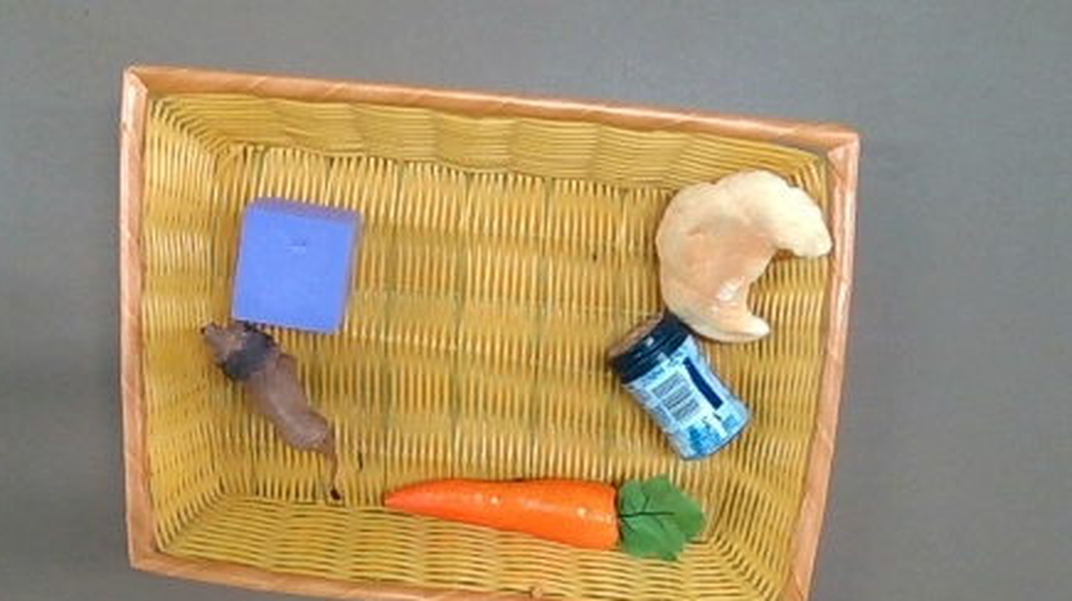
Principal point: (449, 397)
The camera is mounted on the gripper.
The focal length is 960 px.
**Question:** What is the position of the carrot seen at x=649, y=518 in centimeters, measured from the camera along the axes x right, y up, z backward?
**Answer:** 11.8, -7.1, -56.5

